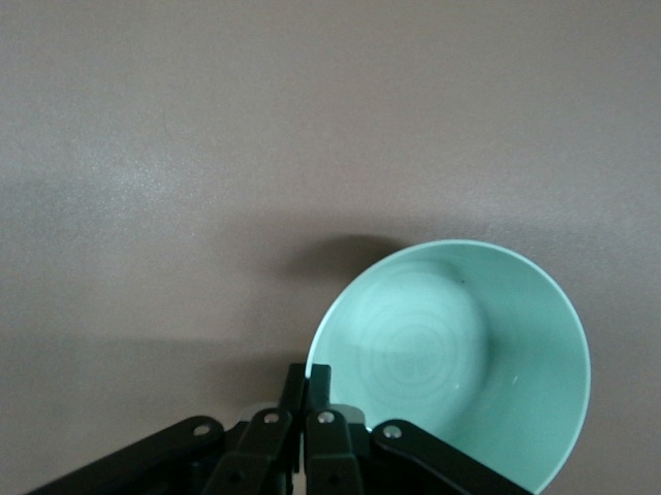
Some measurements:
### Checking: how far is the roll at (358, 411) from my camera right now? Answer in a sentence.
I can't see the roll here.

### Give a pixel on the bowl, and its distance along the optical axis in centimeters.
(465, 350), 19.9cm

### What is the true 3D distance from the spot at (429, 442) to the spot at (535, 343)? Tell me briefly.
Somewhere around 9.6cm.

### How far is the spot at (172, 383) from where the picture was taken? Tell me briefly.
Estimated at 18.5cm.

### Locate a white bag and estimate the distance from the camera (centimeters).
I don't see the white bag anywhere in the frame.

